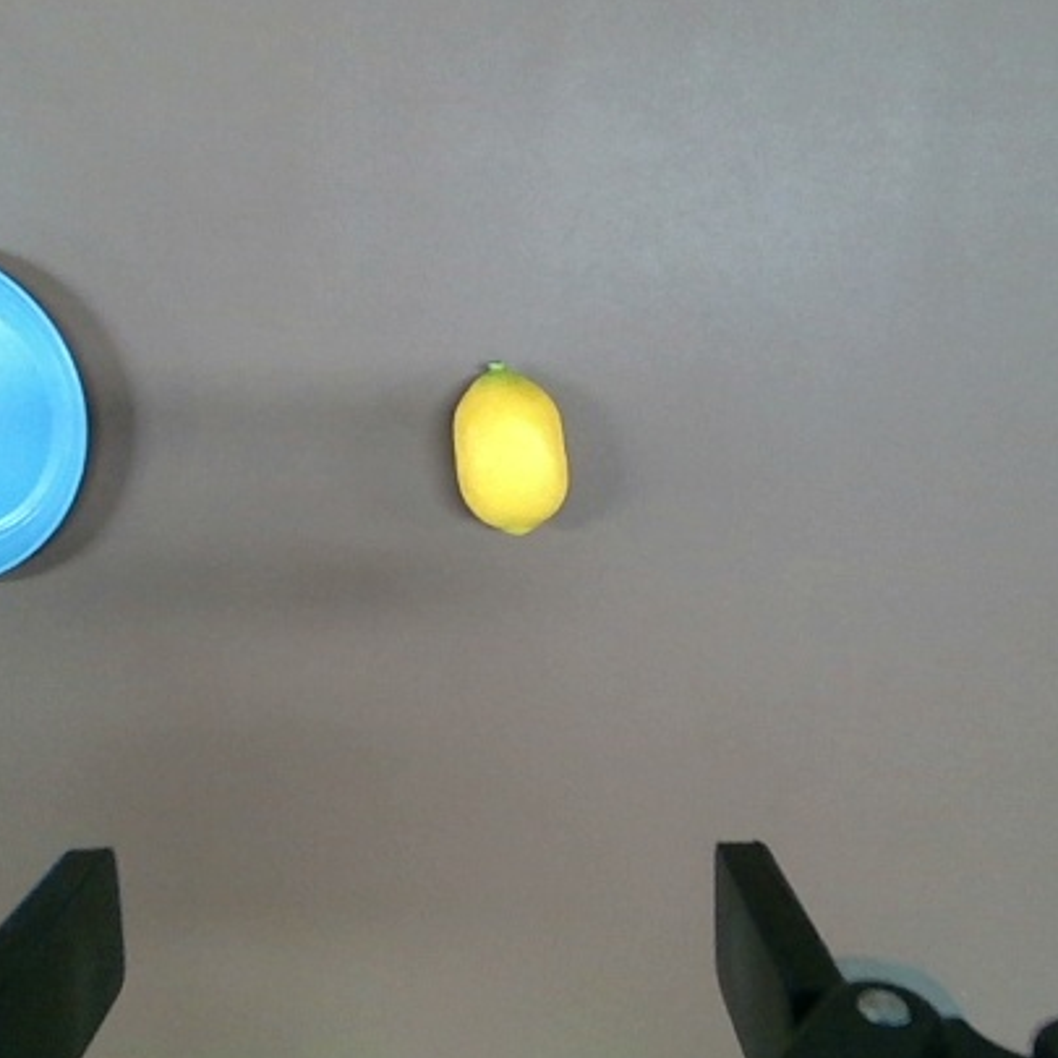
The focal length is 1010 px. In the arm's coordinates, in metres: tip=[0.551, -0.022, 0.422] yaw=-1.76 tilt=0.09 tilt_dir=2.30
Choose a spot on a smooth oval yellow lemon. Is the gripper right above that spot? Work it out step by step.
Smooth oval yellow lemon: pixel (508, 421)
Spot straight below the gripper: (499, 473)
Gap right in the image ≈ 0.004 m
Gap up in the image ≈ 0.025 m
Image right, in the arm's axes = (cos(yaw), sin(yaw)) = (cos(-1.76), sin(-1.76)) = (-0.188, -0.982)
Image up, in the arm's axes = (-sin(yaw), cos(yaw)) = (0.982, -0.188)
Move = gap right * image right + gap up * image up = 0.004 * (-0.188, -0.982) + 0.025 * (0.982, -0.188) = (0.024, -0.009) m
New position = tip + move = (0.551, -0.022) + (0.024, -0.009) = (0.575, -0.031) m
Length of the move = sqrt(0.024^2 + (-0.009)^2) = 0.026 m
Lined up (within 0.02 m)? 0.026 >= 0.02, so no
